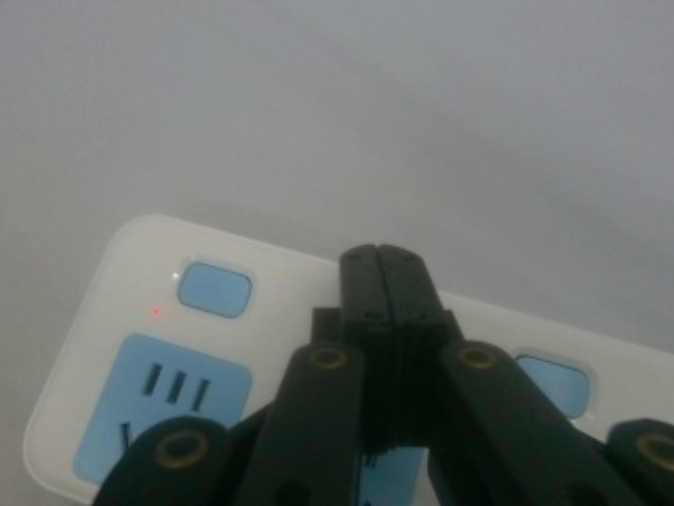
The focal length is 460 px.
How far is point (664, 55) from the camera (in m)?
0.170
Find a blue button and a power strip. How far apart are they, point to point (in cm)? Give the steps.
Blue button: pixel (213, 289), depth: about 11.7 cm
Power strip: pixel (192, 325), depth: about 11.4 cm
Offset in the image plane: about 1.0 cm
Depth offset = 11.7 - 11.4 = 0.3 cm
Total distance = sqrt(offset in the image plane^2 + depth offset^2) = sqrt(1.0^2 + 0.3^2) = 1.0 cm
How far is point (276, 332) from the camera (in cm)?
11.3
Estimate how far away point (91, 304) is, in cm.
11.7
